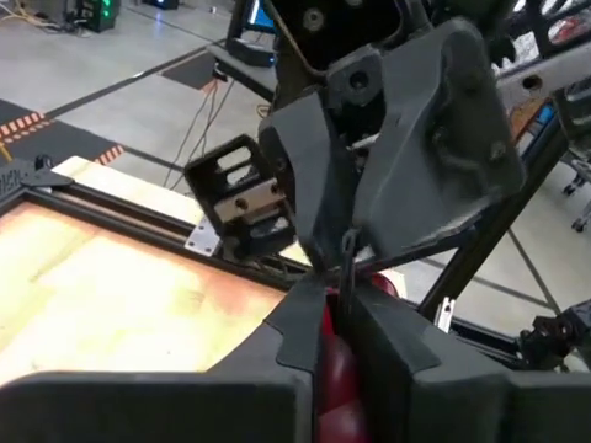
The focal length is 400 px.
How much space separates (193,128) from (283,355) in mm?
3237

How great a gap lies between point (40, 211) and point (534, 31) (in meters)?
0.738

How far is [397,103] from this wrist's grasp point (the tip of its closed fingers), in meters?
0.060

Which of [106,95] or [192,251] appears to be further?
[106,95]

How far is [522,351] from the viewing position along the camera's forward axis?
0.753 metres

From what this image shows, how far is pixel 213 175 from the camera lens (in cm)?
18.9

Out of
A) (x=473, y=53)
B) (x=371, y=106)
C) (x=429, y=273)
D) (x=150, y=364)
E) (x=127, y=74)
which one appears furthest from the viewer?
(x=127, y=74)

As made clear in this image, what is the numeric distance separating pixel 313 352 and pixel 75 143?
108.34 inches

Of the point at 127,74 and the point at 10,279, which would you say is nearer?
the point at 10,279

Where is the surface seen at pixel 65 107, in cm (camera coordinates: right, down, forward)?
(-157.7, -78.2, 272.8)

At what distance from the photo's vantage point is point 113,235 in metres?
0.677

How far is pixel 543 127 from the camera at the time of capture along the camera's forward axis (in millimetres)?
520

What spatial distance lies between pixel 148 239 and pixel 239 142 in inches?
22.14

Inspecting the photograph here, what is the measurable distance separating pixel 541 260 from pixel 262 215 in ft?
12.265

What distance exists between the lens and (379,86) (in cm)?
15.1

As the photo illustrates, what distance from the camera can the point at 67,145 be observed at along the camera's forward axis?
2.374 m

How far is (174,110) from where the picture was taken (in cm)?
326.6

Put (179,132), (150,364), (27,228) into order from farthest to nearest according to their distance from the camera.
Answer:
(179,132)
(27,228)
(150,364)

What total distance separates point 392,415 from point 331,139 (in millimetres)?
87

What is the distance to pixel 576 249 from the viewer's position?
375.9cm

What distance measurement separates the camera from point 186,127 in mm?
3091

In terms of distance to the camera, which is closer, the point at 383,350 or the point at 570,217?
the point at 383,350

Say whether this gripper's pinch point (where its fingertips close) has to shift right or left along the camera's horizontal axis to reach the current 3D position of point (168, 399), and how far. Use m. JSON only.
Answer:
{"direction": "left", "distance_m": 0.022}

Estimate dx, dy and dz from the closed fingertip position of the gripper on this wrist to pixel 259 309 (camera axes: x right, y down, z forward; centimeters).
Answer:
(-7.0, 12.4, 54.3)

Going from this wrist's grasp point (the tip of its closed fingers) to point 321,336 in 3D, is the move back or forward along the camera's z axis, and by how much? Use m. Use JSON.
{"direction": "back", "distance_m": 0.034}

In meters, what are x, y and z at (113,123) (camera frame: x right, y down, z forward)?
(-1.258, -0.678, 2.759)

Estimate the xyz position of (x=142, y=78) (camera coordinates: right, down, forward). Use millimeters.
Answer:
(-1385, -1295, 3600)
